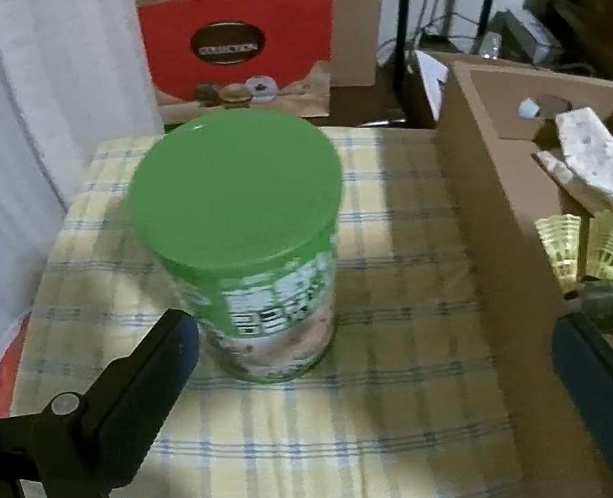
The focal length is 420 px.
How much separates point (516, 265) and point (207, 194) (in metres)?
0.183

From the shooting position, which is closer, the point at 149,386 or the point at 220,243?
the point at 149,386

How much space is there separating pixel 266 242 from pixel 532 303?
15.5 cm

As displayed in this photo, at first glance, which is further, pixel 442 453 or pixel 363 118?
pixel 363 118

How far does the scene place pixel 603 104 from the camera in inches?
13.97

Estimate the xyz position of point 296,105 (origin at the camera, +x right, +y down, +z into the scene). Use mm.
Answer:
(-22, -244, 696)

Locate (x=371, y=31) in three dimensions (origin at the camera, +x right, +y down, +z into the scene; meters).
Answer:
(0.107, -0.383, 0.671)

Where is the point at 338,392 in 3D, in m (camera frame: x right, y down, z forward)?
(0.019, 0.096, 0.271)

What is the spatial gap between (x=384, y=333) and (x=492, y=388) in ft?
0.284

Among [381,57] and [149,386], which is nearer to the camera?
[149,386]

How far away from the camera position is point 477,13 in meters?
0.974

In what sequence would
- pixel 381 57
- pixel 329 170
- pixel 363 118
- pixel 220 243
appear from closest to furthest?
pixel 220 243 < pixel 329 170 < pixel 363 118 < pixel 381 57

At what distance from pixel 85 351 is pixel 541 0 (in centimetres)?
126.1

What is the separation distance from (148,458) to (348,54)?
0.701 meters

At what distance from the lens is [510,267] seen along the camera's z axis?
0.246m

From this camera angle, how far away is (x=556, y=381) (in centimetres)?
18.8

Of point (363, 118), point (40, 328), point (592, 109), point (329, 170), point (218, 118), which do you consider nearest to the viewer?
point (329, 170)

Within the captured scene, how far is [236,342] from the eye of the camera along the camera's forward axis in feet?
0.733

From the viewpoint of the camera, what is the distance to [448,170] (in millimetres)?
373

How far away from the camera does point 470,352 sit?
0.281 meters

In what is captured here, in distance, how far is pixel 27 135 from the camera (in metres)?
0.358

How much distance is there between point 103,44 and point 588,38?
2.965 feet

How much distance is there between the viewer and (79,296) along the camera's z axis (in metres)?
0.321
